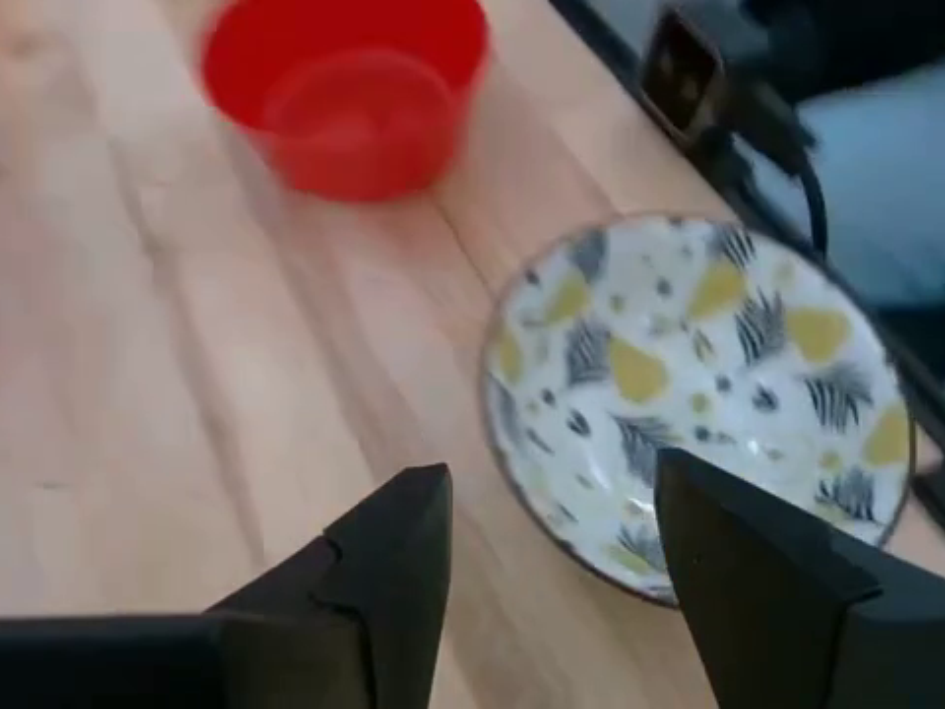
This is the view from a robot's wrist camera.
Q: Pushing it toward the image centre, which direction does the white leaf-patterned bowl at pixel column 701, row 394 go: right or left?
A. left B. right
A: A. left
Q: If the picture stays fixed, which way must the frame move to put the white leaf-patterned bowl at pixel column 701, row 394 in the centre, left or right?
A. right B. left
A: A. right
